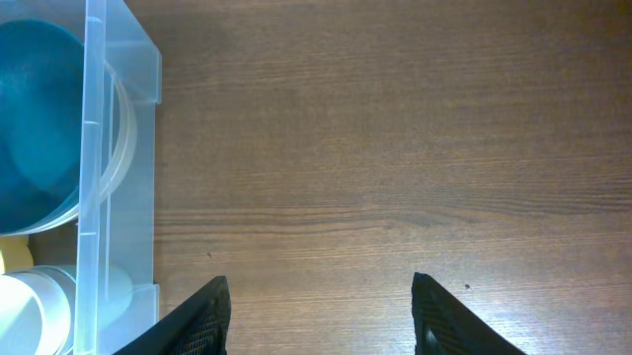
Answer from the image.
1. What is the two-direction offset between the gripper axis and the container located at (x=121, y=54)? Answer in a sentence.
The end effector points straight at the container located at (x=121, y=54) after shifting 17.8 centimeters left and 5.2 centimeters up.
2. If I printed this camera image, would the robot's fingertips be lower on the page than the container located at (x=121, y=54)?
Yes.
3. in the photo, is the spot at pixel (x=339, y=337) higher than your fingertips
No.
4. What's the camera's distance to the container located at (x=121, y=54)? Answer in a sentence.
Relative to the camera, the container located at (x=121, y=54) sits at a depth of 29.2 centimeters.
